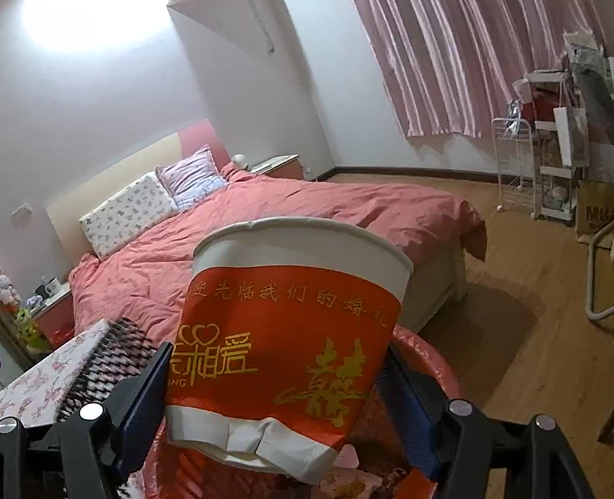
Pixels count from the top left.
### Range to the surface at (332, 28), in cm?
~230.1 centimetres.

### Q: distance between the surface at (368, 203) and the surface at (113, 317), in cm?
~103.5 centimetres.

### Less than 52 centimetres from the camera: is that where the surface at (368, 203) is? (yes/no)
No.

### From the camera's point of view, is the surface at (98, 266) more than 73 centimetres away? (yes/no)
Yes.

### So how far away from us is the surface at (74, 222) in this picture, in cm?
~186.1 centimetres.

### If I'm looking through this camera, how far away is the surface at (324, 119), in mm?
~3007 millimetres.

